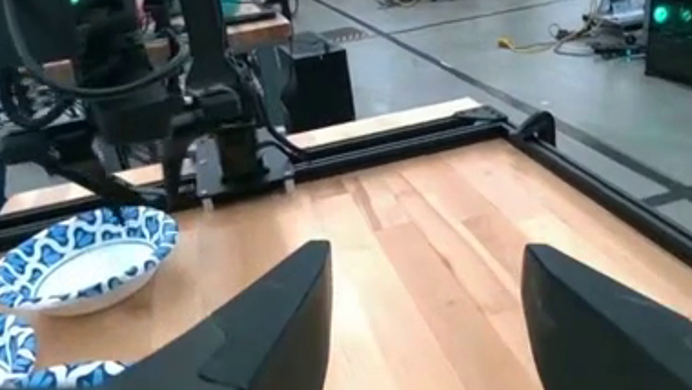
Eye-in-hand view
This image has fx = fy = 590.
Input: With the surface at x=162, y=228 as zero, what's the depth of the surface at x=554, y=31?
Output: About 407.2 cm.
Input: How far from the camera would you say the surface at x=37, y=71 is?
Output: About 37.0 cm.
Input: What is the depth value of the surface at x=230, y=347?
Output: About 6.9 cm.
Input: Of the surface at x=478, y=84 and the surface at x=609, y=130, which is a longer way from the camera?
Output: The surface at x=478, y=84.
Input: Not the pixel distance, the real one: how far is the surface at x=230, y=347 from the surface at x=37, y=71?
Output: About 36.3 cm.
